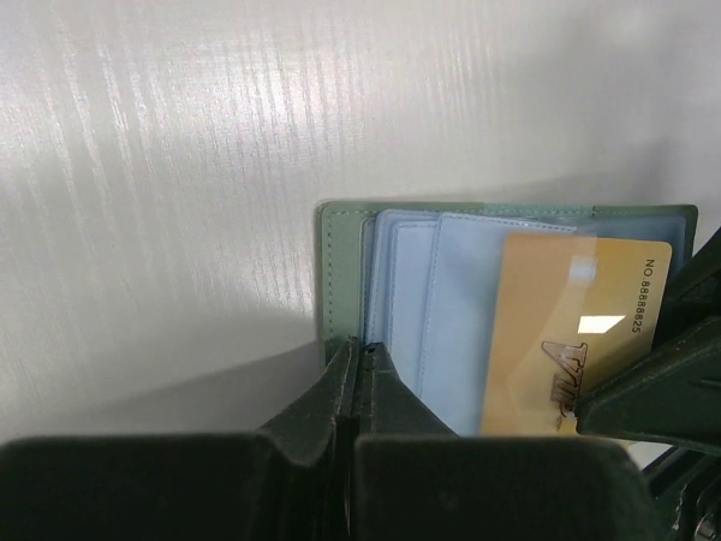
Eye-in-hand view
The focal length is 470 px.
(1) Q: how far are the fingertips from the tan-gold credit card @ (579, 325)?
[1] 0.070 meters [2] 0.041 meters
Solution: 1
